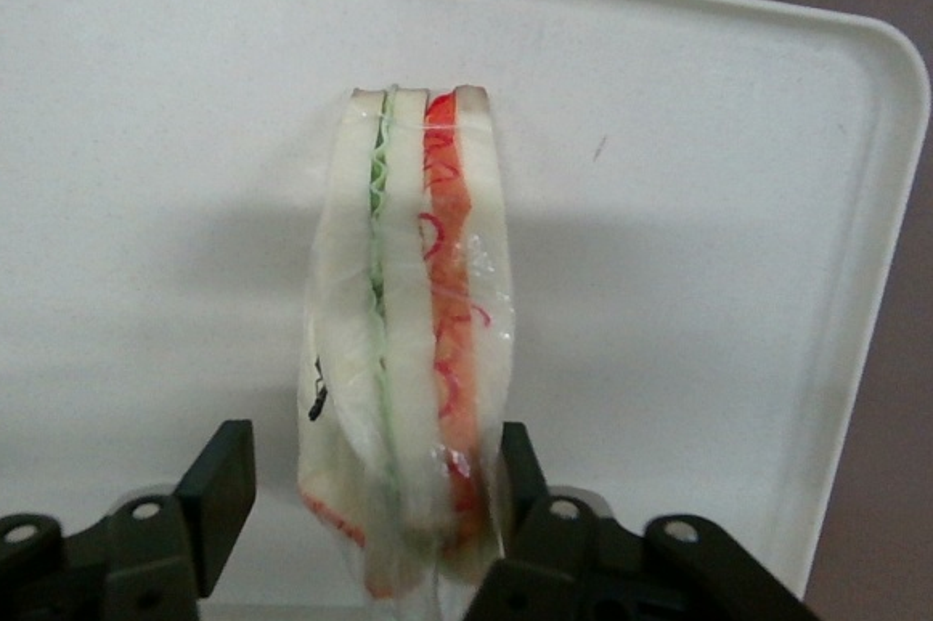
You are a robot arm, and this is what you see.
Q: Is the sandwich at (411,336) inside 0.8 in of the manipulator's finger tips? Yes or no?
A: no
